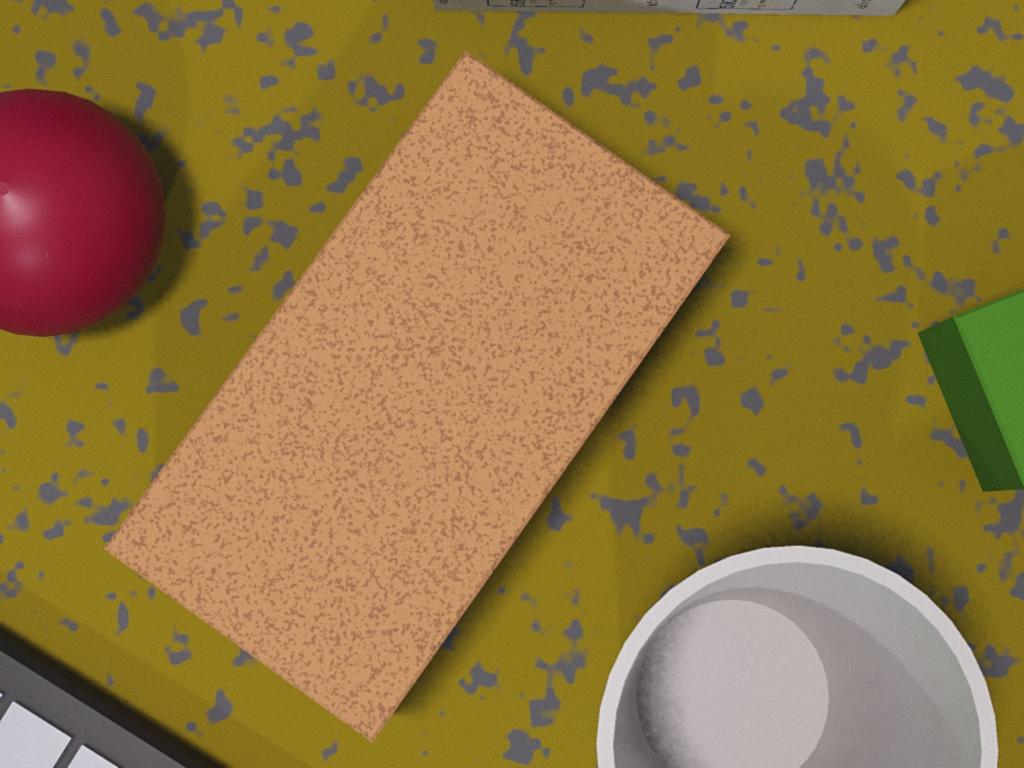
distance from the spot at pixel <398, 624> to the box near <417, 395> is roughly 0.049 m
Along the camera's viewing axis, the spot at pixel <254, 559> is 0.353 m out.
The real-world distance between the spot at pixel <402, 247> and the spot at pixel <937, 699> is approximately 0.145 m.
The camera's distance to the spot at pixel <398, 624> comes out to 0.352 m.
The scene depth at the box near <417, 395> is 0.356 m.
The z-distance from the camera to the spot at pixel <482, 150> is 0.361 m.
